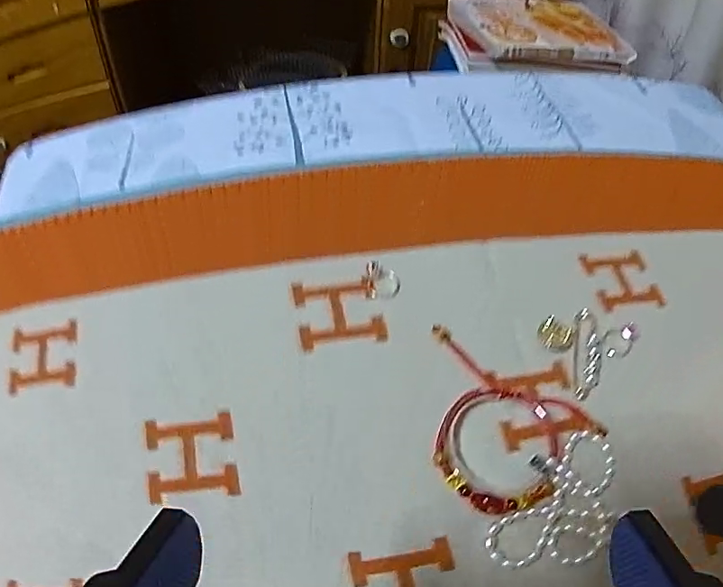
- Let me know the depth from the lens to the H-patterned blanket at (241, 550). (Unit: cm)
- 22.5 centimetres
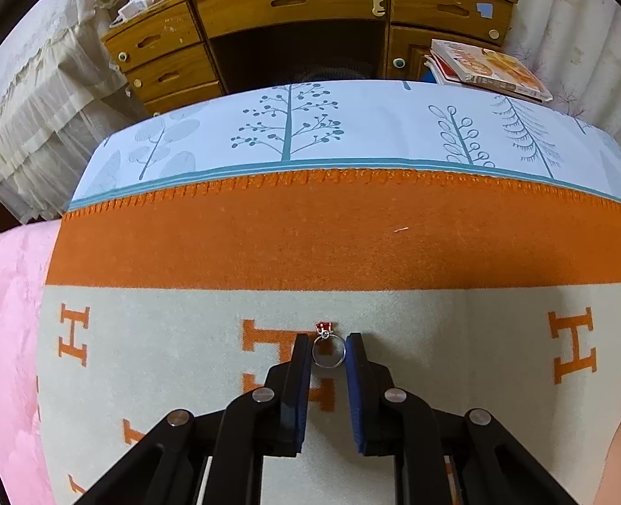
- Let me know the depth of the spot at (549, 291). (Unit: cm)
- 11.9 centimetres
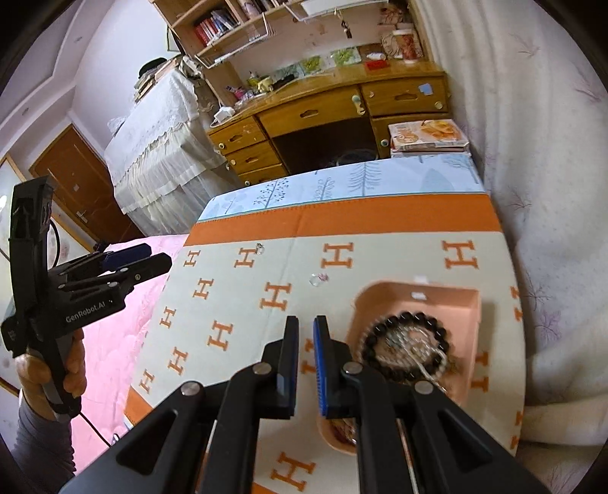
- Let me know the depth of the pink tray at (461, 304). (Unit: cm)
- 21.2 centimetres
